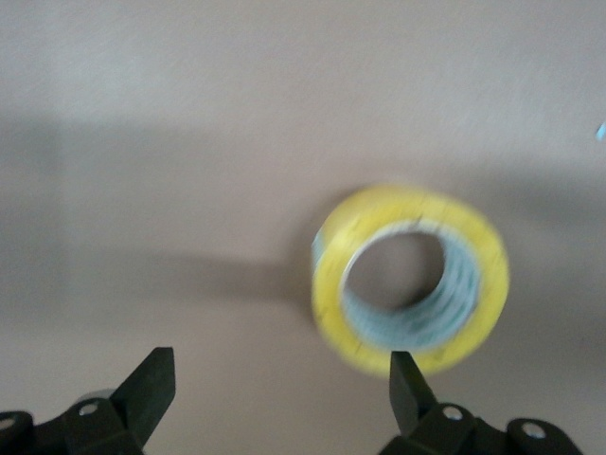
Operator: how far to strafe and how far to raise or lower to aim at the tape at [410, 279]
A: 0.082 m to the left and 0.022 m down
B: 0.082 m to the right and 0.022 m down
C: 0.082 m to the right and 0.022 m up
D: 0.082 m to the left and 0.022 m up
Robot: C
Operator: What forward distance along the gripper's axis separates the fingertips from the tape at [410, 279]?
A: 0.089 m
B: 0.023 m
C: 0.046 m
D: 0.175 m
Robot: A
